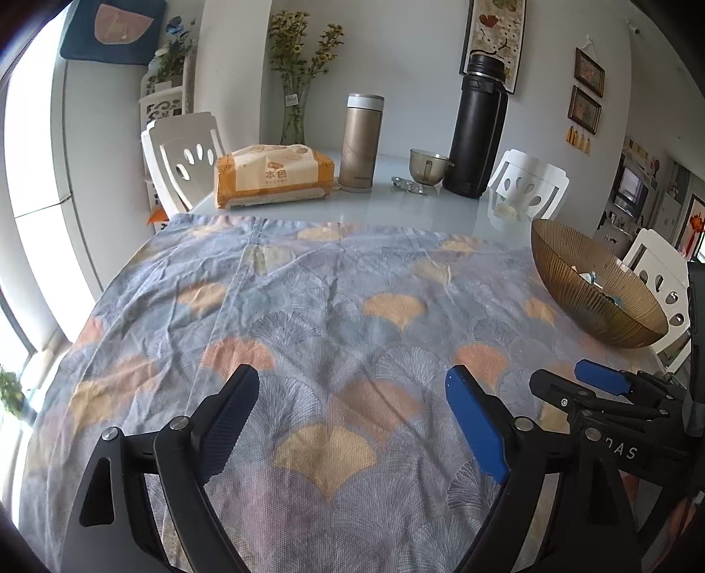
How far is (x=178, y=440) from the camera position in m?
0.059

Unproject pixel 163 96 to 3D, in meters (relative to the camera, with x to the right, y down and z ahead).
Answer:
(-0.698, -0.744, 0.626)

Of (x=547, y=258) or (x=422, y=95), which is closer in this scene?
(x=547, y=258)

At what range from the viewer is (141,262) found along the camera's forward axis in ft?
0.813

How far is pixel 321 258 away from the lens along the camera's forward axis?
11.34 inches

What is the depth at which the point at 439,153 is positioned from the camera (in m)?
0.947

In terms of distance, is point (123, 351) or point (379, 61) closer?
point (123, 351)

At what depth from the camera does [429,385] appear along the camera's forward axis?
0.592 ft

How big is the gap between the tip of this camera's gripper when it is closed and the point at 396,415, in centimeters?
5.9

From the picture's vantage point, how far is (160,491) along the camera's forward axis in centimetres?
9.5

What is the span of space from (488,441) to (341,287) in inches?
7.91

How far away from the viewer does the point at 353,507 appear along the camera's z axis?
4.36 inches

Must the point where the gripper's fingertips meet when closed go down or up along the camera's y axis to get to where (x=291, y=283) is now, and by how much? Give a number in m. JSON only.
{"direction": "up", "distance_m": 0.045}

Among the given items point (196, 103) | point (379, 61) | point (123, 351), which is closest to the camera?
point (123, 351)

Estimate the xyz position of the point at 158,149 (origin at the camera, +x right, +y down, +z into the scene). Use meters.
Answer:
(-0.392, -0.298, 0.393)

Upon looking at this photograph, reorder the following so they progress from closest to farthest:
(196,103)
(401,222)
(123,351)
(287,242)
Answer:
(123,351) < (287,242) < (401,222) < (196,103)

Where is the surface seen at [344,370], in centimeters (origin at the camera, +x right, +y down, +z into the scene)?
(-0.4, 5.2, 18.3)

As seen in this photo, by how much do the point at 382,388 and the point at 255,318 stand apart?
0.371ft

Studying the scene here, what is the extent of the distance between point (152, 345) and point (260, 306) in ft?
0.327

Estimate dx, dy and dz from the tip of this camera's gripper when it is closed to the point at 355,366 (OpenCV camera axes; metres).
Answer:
(0.004, 0.016, 0.056)

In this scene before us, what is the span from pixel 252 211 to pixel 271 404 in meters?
0.311

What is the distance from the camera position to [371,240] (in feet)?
1.104

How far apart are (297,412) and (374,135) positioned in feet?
1.564

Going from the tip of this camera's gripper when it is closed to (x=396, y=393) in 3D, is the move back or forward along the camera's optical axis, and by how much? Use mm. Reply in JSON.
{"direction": "forward", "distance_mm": 42}

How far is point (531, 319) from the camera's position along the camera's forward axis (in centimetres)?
25.2

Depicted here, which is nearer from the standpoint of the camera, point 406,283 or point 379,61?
point 406,283

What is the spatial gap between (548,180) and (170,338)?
98.6 centimetres
